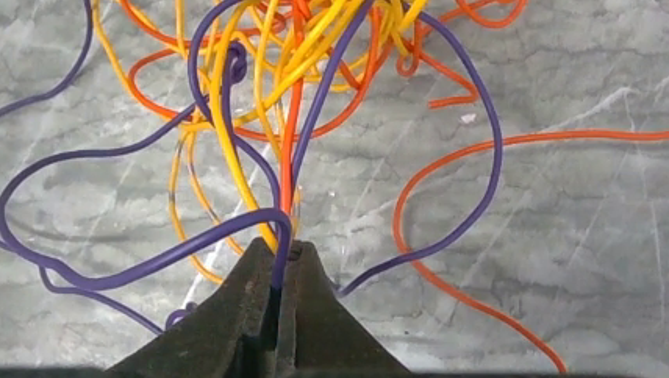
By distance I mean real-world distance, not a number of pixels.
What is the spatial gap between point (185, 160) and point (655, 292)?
0.495 ft

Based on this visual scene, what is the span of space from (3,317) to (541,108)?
0.641 feet

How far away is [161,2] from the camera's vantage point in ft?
0.73

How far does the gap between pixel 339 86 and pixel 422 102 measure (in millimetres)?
26

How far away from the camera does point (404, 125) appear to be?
0.21 metres

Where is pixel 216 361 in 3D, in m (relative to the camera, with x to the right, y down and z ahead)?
(-0.014, 0.020, 0.081)

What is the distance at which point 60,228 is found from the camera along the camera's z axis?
23.2 cm

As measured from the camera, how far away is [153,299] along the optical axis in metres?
0.23

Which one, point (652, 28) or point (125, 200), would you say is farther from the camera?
point (125, 200)

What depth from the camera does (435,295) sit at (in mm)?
213

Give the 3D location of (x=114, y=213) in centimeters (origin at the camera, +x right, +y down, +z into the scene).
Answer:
(-7.5, 0.8, 22.9)

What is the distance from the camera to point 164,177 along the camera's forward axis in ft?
0.74

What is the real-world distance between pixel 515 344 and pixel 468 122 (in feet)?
0.23

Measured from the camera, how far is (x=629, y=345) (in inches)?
8.05

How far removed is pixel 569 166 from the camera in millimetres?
205

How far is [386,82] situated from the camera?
0.21 m

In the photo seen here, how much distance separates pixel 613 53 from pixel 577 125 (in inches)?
0.92

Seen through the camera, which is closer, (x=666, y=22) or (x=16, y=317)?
(x=666, y=22)

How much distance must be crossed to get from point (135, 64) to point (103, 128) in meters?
0.02

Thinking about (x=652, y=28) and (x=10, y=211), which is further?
(x=10, y=211)

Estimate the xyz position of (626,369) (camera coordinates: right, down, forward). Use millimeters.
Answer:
(86, 53, 205)
